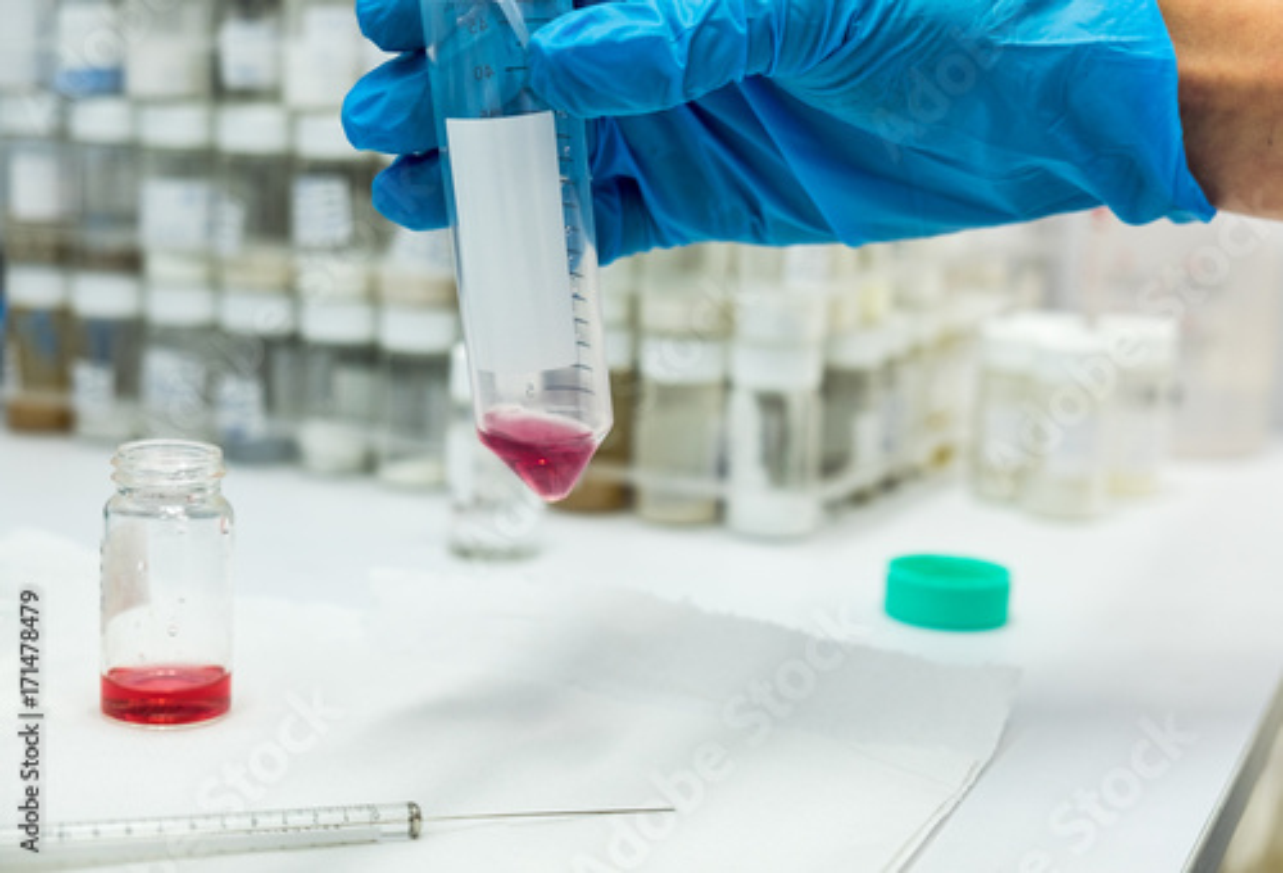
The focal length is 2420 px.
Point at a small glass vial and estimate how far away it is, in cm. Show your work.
Position in the image: (168, 586)
Opposite edges: (165, 725), (168, 440)
Apparent size = √((168 − 165)² + (725 − 440)²) = 285 px
Actual size ≈ 6.2 cm
Distance from the camera = focal length × actual size ÷ apparent size = 2420 × 6.2 ÷ 285 = 52.6 cm
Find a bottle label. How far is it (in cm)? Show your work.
Position in the image: (511, 242)
Opposite edges: (499, 119), (527, 371)
Apparent size = √((527 − 499)² + (371 − 119)²) = 254 px
Actual size ≈ 5.1 cm
Distance from the camera = focal length × actual size ÷ apparent size = 2420 × 5.1 ÷ 254 = 48.6 cm
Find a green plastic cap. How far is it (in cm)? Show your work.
Position in the image: (948, 591)
Opposite edges: (886, 586), (1009, 596)
Apparent size = √((1009 − 886)² + (596 − 586)²) = 123 px
Actual size ≈ 3.1 cm
Distance from the camera = focal length × actual size ÷ apparent size = 2420 × 3.1 ÷ 123 = 61.0 cm
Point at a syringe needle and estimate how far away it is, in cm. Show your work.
Position in the image: (552, 815)
Opposite edges: (424, 820), (676, 810)
Apparent size = √((676 − 424)² + (820 − 810)²) = 252 px
Actual size ≈ 5.0 cm
Distance from the camera = focal length × actual size ÷ apparent size = 2420 × 5.0 ÷ 252 = 48.0 cm
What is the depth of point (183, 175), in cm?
74.3
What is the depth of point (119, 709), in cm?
51.4
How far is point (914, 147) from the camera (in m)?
0.562
